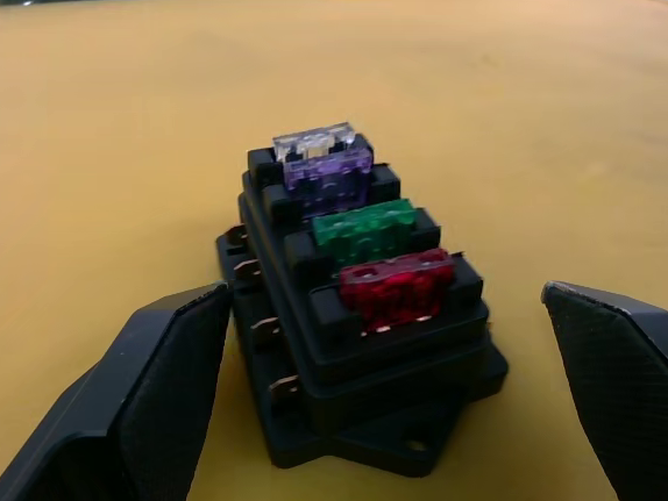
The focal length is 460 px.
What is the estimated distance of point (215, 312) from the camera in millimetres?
102

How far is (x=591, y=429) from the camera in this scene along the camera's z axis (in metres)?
0.086

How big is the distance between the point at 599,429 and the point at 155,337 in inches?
3.09

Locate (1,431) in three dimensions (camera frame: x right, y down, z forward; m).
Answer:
(-0.063, 0.034, 0.089)

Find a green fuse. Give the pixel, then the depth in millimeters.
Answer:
[364, 230], 91 millimeters

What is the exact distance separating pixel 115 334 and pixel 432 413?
0.251ft

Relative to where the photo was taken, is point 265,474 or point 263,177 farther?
point 263,177

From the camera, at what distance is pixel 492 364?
101 millimetres

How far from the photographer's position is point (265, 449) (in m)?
0.093

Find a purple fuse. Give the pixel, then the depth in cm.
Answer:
(328, 176), 10.6 cm

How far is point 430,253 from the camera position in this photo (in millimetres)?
88

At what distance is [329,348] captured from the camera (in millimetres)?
82

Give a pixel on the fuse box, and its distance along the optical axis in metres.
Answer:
[357,333], 0.084 metres

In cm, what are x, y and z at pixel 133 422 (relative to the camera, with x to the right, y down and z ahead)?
(-2.6, 2.2, 6.0)

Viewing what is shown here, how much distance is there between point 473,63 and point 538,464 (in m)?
0.235

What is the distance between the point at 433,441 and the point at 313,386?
0.096 feet

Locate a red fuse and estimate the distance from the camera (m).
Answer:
(395, 287), 0.084 m

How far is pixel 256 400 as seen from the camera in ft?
0.311

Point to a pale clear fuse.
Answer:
(314, 142)

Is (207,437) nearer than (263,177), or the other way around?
(207,437)

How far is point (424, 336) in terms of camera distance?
0.087m

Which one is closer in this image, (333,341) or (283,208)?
(333,341)
